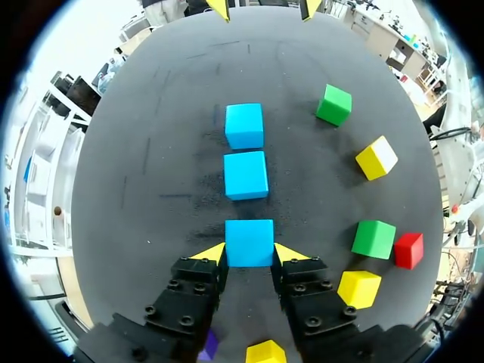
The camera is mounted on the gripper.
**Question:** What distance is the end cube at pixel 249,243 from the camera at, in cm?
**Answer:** 9.9

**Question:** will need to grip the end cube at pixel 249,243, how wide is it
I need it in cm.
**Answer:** 3.2

